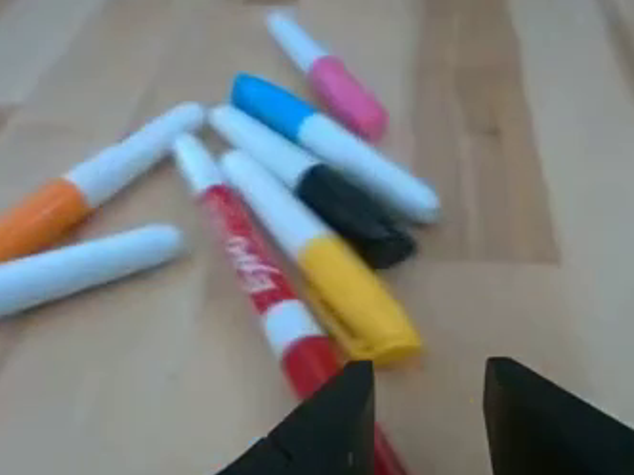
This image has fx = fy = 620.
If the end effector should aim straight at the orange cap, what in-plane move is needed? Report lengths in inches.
3.8 in left and 0.7 in up should do it.
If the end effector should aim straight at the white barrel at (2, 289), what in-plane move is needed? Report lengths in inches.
3.8 in left and 0.2 in up should do it.
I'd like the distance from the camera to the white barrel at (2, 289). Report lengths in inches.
Close to 5.6 in.
